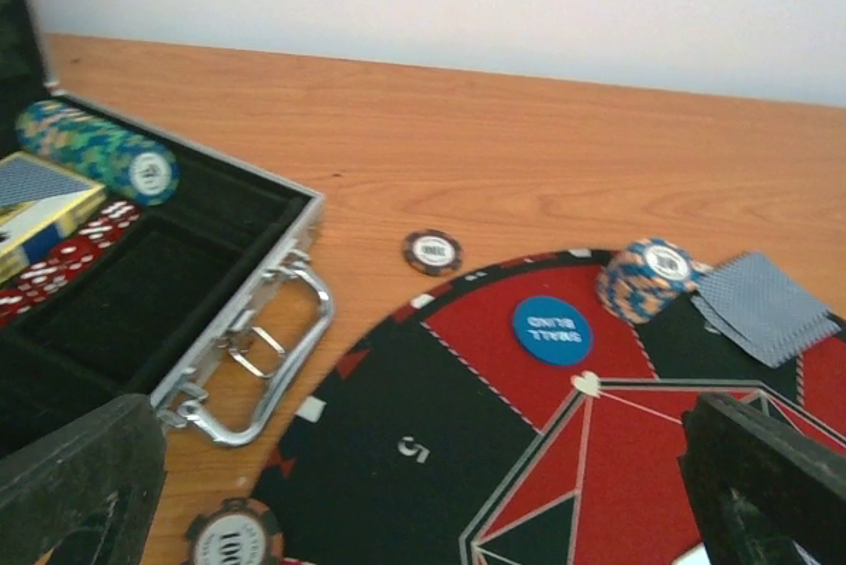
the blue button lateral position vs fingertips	right 8 centimetres
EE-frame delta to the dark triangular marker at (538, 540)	right 5 centimetres, down 16 centimetres, forward 10 centimetres
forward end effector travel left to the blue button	21 centimetres
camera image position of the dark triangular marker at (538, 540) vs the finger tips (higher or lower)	lower
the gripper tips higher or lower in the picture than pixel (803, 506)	higher
